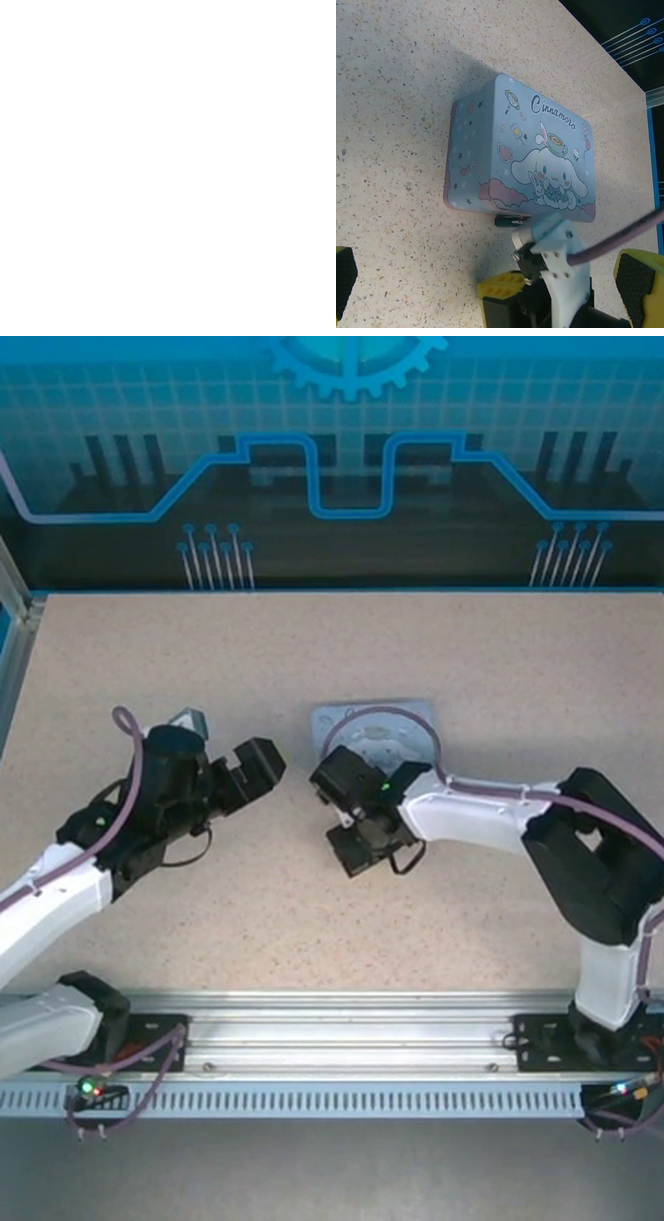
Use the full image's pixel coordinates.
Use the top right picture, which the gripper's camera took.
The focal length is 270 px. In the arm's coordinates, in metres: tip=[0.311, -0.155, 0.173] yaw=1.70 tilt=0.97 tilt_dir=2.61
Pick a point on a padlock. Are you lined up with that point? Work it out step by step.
Padlock: at (510, 220)
Going straight down, the gripper lands at: (350, 242)
Error right in the image ≈ 0.157 m
Error up in the image ≈ 0.021 m
Image right, in the arm's axes = (cos(yaw), sin(yaw)) = (cos(1.70), sin(1.70)) = (-0.129, 0.992)
Image up, in the arm's axes = (-sin(yaw), cos(yaw)) = (-0.992, -0.129)
Move = error right × image right + error up × image up = 0.157 × (-0.129, 0.992) + 0.021 × (-0.992, -0.129) = (-0.041, 0.153) m
Goal = tip + move = (0.311, -0.155) + (-0.041, 0.153) = (0.270, -0.002) m
Length of the move = √((-0.041)² + 0.153²) = 0.158 m
Lined up (within 0.02 m)? 0.158 ≥ 0.02, so no
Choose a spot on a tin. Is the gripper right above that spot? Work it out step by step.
Tin: at (534, 157)
Going straight down, the gripper lands at: (350, 242)
Error right in the image ≈ 0.138 m
Error up in the image ≈ 0.080 m
Image right, in the arm's axes = (cos(yaw), sin(yaw)) = (cos(1.70), sin(1.70)) = (-0.129, 0.992)
Image up, in the arm's axes = (-sin(yaw), cos(yaw)) = (-0.992, -0.129)
Move = error right × image right + error up × image up = 0.138 × (-0.129, 0.992) + 0.080 × (-0.992, -0.129) = (-0.097, 0.127) m
Goal = tip + move = (0.311, -0.155) + (-0.097, 0.127) = (0.214, -0.028) m
Length of the move = √((-0.097)² + 0.127²) = 0.160 m
Lined up (within 0.02 m)? 0.160 ≥ 0.02, so no
